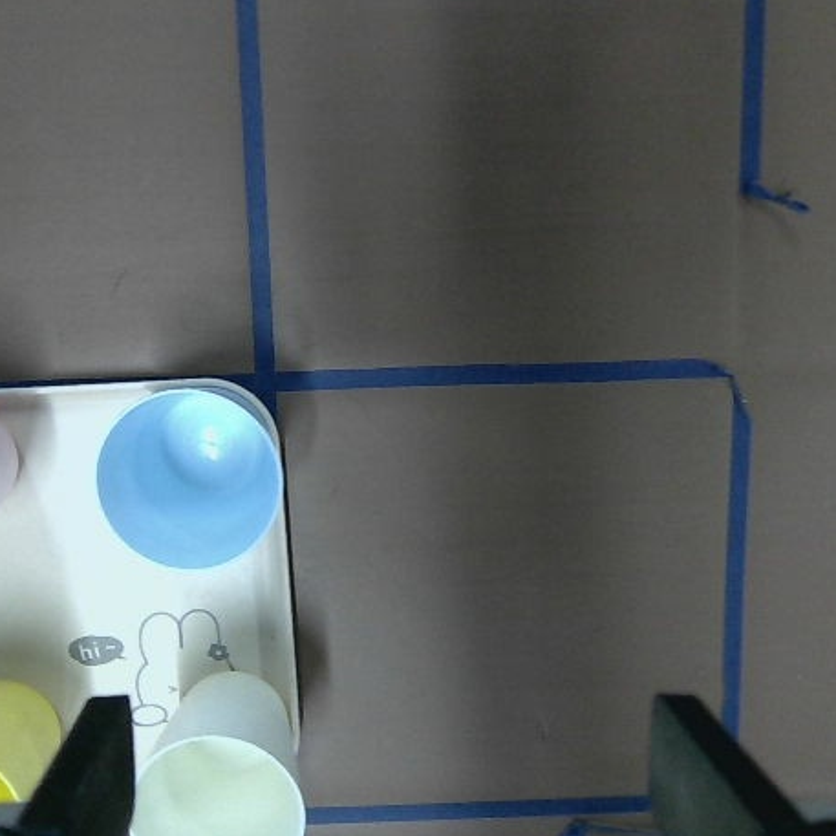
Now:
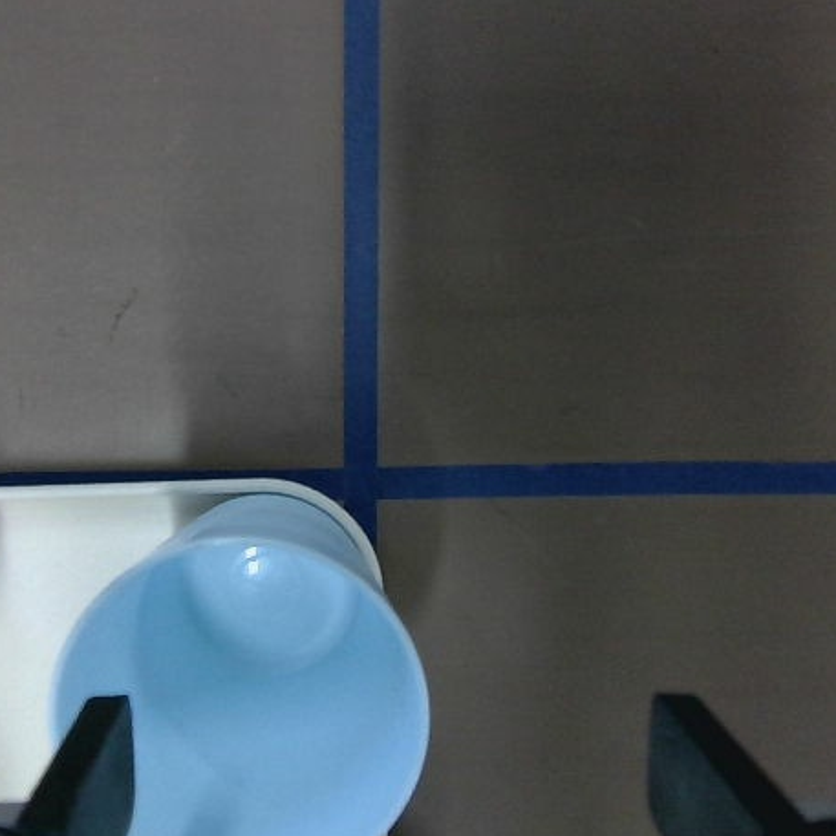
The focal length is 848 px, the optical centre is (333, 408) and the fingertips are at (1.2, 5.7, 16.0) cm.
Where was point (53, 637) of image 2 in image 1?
[84, 478]
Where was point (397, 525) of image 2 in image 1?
[289, 407]
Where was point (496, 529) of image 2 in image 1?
[348, 408]
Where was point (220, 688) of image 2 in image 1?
[183, 497]
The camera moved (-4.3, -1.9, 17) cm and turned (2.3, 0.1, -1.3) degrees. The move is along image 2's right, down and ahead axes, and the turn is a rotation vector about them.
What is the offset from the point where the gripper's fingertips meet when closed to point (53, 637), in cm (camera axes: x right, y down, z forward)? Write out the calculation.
Same point in image 1: (84, 478)
Lens distortion: small
Without the rotation = (84, 478) rotated by (-2.3, -0.1, 1.3) degrees = (79, 507)
Shift in y = 507 - 637 = -130 px
Pixels from centre = 507 - 408 = 99 px
Depth = (focal length * move down - pixels from centre * move ahead) / shift = (848 * (-1.9) - 99 * 17) / (-130) = (-1611.2 - 1683) / (-130) = -3294.2 / (-130) = 25.3 cm
Right of the camera = (x - centre x) * depth / focal length = (53 - 333) * 25.3 / 848 = -8.4 cm
Down from the camera = (y - centre y) * depth / focal length = (637 - 408) * 25.3 / 848 = 6.8 cm
From the fingertips = (right, down, depth) - fingertips = (-8.4, 6.8, 25.3) - (1.2, 5.7, 16.0) = (-9.6, 1.1, 9.3) cm
Between the fingers? no
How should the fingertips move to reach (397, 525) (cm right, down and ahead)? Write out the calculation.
Same point in image 1: (289, 407)
Lens distortion: small
Without the rotation = (289, 407) rotated by (-2.3, -0.1, 1.3) degrees = (287, 440)
Shift in x = 287 - 397 = -110 px
Pixels from centre = 287 - 333 = -46 px
Depth = (focal length * move right - pixels from centre * move ahead) / shift = (848 * (-4.3) - (-46) * 17) / (-110) = (-3646.4 - (-782)) / (-110) = -2864.4 / (-110) = 26.0 cm
Right of the camera = (x - centre x) * depth / focal length = (397 - 333) * 26.0 / 848 = 2.0 cm
Down from the camera = (y - centre y) * depth / focal length = (525 - 408) * 26.0 / 848 = 3.6 cm
From the fingertips = (right, down, depth) - fingertips = (2.0, 3.6, 26.0) - (1.2, 5.7, 16.0) = (0.8, -2.1, 10.0) cm
Between the fingers? no
